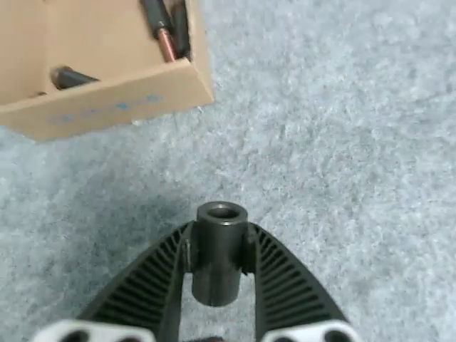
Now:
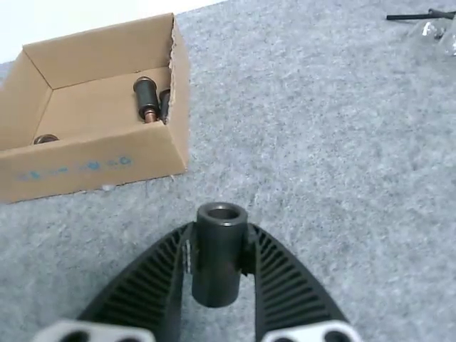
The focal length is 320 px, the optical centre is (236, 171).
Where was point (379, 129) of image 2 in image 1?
[416, 43]
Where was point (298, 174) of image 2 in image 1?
[328, 101]
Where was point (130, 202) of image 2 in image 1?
[162, 137]
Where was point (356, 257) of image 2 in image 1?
[383, 186]
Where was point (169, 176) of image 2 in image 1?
[196, 107]
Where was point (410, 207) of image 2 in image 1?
[439, 135]
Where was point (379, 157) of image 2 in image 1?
[412, 78]
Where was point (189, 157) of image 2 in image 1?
[214, 86]
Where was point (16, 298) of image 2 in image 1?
[81, 231]
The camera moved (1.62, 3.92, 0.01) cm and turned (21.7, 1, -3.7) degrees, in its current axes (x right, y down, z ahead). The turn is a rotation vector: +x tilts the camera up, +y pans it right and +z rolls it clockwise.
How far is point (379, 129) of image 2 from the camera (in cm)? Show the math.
In image 1: (416, 43)
Lens distortion: small
Without the rotation = (416, 43) rotated by (-21.7, -1, 3.7) degrees = (401, 181)
Parallax in y = 181 - 129 = 52 px
Pixels from centre = 181 - 171 = 10 px
Depth = (focal length * move down - pixels from centre * move ahead) / parallax = (320 * 3.92 - 10 * 0.01) / 52 = (1254.4 - 0.1) / 52 = 1254.3 / 52 = 24.1 cm
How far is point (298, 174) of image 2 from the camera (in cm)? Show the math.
In image 1: (328, 101)
Lens distortion: small
Without the rotation = (328, 101) rotated by (-21.7, -1, 3.7) degrees = (322, 230)
Parallax in y = 230 - 174 = 56 px
Pixels from centre = 230 - 171 = 59 px
Depth = (focal length * move down - pixels from centre * move ahead) / parallax = (320 * 3.92 - 59 * 0.01) / 56 = (1254.4 - 0.59) / 56 = 1253.81 / 56 = 22.4 cm
